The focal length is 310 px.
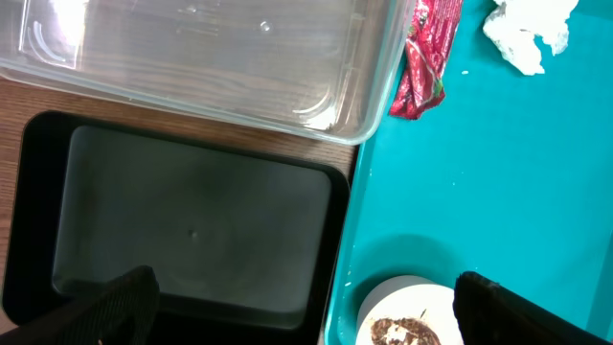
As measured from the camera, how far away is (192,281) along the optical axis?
1.017 ft

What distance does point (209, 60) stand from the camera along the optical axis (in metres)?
0.29

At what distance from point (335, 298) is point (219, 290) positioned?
0.384 feet

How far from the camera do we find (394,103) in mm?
297

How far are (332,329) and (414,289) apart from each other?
0.307 feet

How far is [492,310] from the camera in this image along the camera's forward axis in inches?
3.02

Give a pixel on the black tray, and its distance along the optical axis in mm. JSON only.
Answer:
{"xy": [192, 220], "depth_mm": 304}

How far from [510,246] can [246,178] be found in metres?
0.28

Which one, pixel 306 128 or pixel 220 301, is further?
pixel 220 301

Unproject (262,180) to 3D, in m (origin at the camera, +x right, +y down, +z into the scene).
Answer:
(-0.043, 0.007, 0.304)

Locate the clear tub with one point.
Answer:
[212,67]

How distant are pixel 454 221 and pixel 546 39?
0.18 meters

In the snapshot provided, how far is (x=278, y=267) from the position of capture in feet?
1.03

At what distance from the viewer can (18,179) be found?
0.822 ft

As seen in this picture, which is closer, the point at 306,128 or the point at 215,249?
the point at 306,128

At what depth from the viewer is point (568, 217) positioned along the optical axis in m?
0.32

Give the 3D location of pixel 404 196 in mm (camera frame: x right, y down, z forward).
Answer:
(97, 23, 310)

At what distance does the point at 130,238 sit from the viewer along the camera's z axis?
0.991 ft
